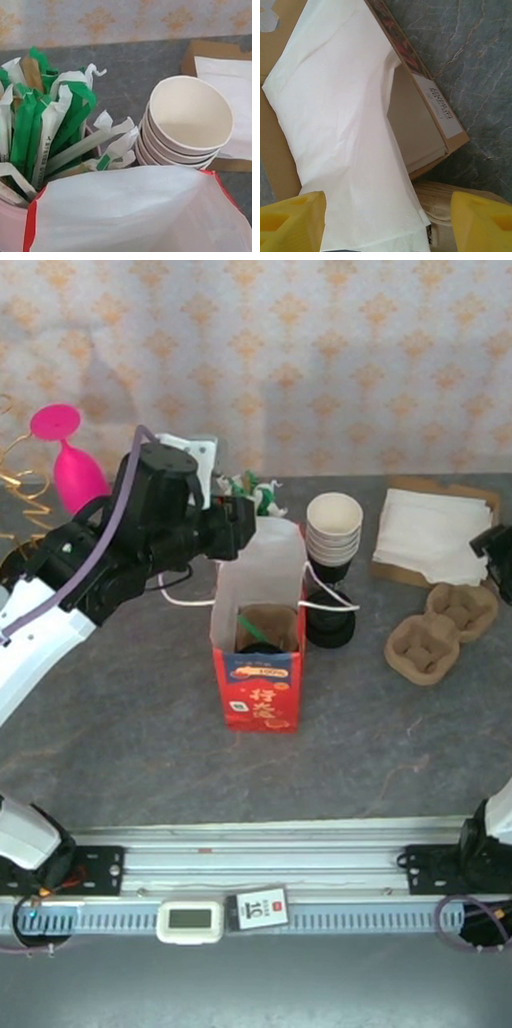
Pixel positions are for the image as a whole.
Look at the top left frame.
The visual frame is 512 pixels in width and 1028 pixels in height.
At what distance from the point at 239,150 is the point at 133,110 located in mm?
170

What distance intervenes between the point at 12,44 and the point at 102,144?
33.4 cm

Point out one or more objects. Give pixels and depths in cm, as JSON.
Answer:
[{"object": "paper bag", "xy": [160, 225], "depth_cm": 30.0}]

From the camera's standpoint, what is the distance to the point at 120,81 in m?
0.602

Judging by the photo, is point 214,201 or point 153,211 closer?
point 214,201

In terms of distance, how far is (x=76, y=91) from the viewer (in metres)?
0.321

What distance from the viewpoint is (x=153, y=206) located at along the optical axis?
0.248m

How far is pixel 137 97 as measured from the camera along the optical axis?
592 millimetres

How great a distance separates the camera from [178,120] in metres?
0.430

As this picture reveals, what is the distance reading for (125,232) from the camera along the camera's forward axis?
0.933ft

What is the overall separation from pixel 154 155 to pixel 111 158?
0.104m

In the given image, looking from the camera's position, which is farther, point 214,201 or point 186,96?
point 186,96

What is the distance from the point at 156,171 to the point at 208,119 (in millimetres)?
193

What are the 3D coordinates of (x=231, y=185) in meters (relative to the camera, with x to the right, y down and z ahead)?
(0.155, 0.087, 0.537)

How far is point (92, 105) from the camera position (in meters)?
0.329

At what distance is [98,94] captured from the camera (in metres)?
0.580

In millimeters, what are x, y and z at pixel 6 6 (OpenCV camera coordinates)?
(-160, -163, 548)
